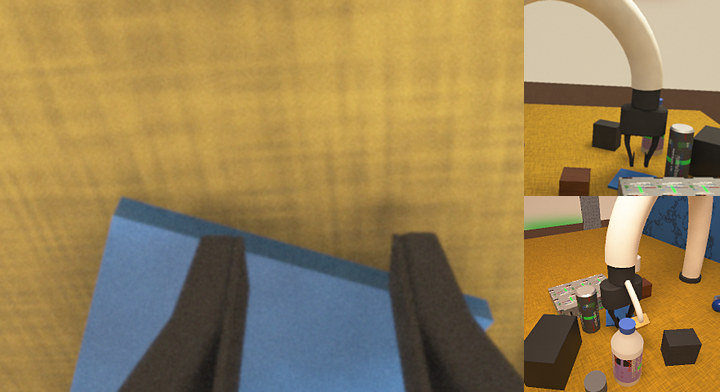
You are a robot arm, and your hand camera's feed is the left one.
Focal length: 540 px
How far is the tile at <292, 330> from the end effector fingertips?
About 36 millimetres from the tile at <292, 330>.
